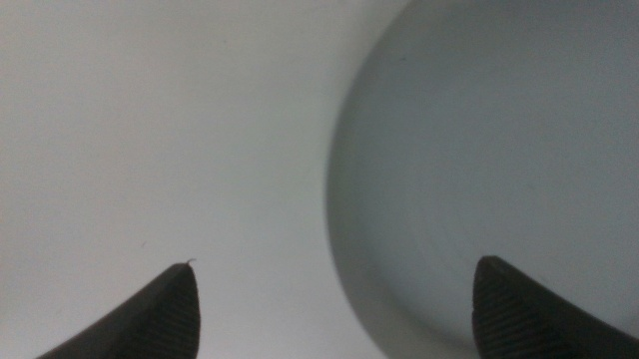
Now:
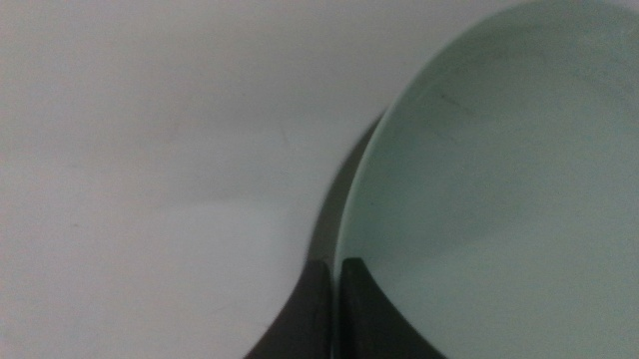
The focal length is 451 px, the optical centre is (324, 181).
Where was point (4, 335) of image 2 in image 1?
out of view
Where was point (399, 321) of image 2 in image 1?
on the gripper
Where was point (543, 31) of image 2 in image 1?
out of view
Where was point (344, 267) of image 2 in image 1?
on the gripper
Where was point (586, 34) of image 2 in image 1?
out of view
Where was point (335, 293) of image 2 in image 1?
on the gripper
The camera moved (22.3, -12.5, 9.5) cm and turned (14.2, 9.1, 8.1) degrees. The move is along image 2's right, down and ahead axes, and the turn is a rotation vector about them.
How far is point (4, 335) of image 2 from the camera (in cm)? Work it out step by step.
Same point in image 1: out of view, so can't triangulate
Estimated depth ≈ 12.9 cm
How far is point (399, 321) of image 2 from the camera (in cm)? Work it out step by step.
Same point in image 1: it moves with the camera, so can't triangulate
Estimated depth ≈ 8.5 cm
